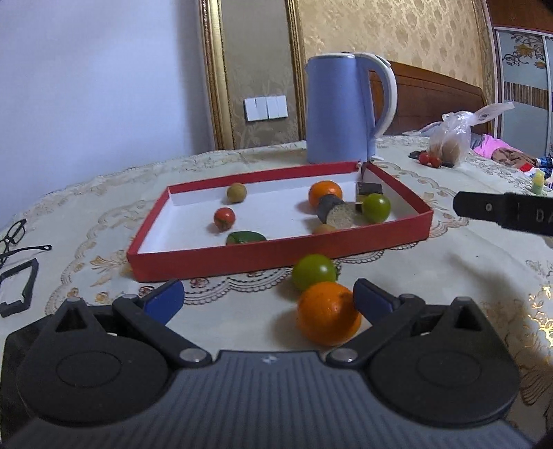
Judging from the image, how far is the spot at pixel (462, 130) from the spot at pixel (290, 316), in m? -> 0.533
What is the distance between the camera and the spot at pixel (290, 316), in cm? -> 18.3
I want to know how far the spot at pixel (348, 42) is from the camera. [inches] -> 39.6
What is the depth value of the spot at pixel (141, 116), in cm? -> 85.0
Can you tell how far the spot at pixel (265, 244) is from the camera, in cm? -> 21.8
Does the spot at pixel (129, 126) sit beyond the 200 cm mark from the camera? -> no
